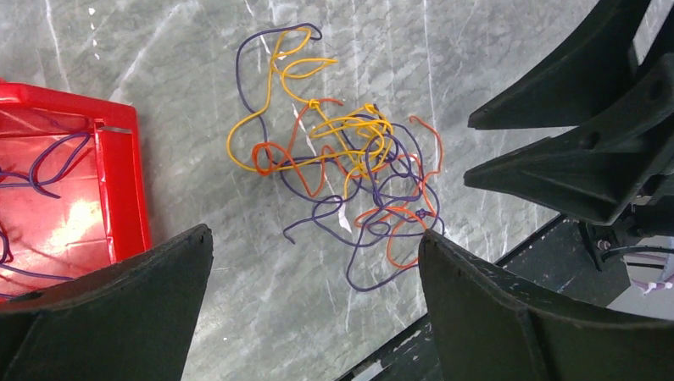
The camera sees the spot at pixel (130, 168) at a depth of 21.2 cm.
The camera's distance to the spot at pixel (128, 63) comes out to 24.3 cm.
The spot at pixel (281, 241) is at a depth of 28.3 cm.
Checking the spot at pixel (490, 113) against the spot at pixel (605, 278), the one with less depth is the spot at pixel (490, 113).
